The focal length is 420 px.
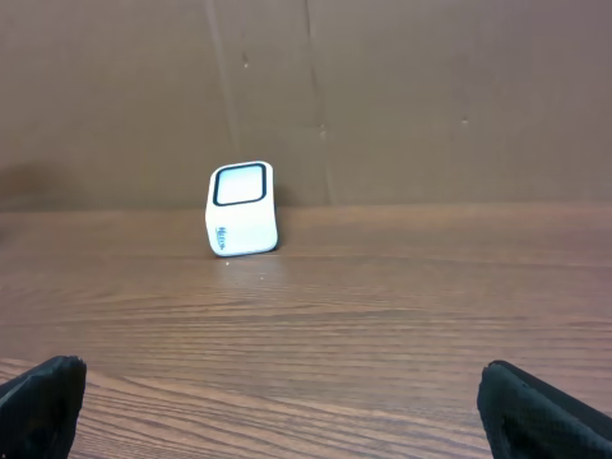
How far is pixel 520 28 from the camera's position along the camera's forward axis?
48.6cm

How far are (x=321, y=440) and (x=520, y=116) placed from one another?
1.492 feet

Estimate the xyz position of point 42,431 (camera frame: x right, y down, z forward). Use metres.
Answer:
(-0.052, 0.040, 0.079)

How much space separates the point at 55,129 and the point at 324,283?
2.010 feet

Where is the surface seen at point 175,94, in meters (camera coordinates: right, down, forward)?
(-0.207, -0.212, 0.640)

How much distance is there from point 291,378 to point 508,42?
0.450m

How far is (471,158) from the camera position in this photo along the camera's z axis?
0.568m

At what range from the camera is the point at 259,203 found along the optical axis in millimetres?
524

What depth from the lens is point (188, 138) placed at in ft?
2.194

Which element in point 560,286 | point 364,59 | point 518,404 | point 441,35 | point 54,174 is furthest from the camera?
point 54,174

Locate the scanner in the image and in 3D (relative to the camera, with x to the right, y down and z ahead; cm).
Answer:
(242, 207), at (-8.1, -2.8, 52.1)

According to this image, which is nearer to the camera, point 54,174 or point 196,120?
point 196,120

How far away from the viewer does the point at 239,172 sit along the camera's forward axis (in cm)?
57.4

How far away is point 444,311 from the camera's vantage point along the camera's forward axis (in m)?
0.391

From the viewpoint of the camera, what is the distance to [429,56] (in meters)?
0.523

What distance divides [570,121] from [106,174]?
73.3cm

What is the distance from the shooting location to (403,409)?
0.302m

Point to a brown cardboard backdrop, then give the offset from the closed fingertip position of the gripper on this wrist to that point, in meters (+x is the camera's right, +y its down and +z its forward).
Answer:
(415, 89), offset (0.147, -0.216, 0.451)

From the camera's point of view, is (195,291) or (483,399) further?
(195,291)
